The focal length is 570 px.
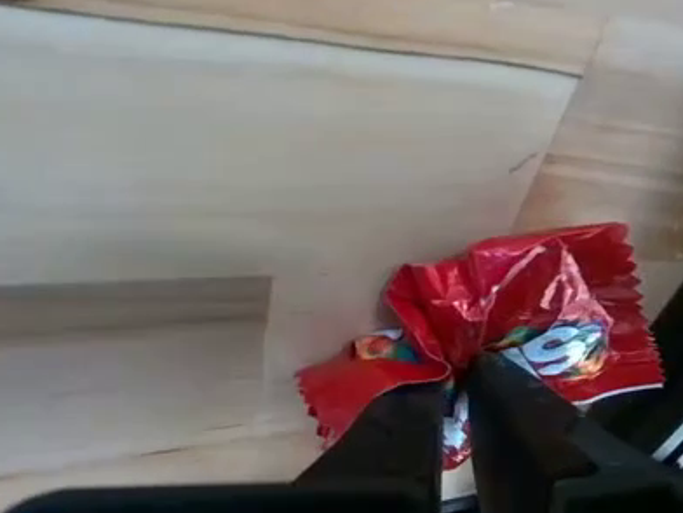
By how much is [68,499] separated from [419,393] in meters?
0.053

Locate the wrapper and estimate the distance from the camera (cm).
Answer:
(453, 344), 9.9 cm

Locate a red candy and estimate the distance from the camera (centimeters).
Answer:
(528,325), 10.0 centimeters

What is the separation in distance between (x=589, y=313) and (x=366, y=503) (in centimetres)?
8.0

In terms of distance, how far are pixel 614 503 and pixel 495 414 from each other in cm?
3.3

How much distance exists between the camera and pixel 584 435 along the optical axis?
65mm

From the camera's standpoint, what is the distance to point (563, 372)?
4.10 inches

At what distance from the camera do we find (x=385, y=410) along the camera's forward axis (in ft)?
0.246

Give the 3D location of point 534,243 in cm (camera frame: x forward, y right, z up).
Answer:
(9.9, 3.5, 0.2)

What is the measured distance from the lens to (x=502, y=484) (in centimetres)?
7.3

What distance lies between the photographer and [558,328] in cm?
10.0

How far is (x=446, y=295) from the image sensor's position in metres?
0.099

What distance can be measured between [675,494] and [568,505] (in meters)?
0.020

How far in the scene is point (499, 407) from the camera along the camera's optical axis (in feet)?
0.250

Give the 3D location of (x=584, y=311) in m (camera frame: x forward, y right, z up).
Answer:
(0.100, 0.045, -0.010)

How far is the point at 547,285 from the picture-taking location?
0.098m
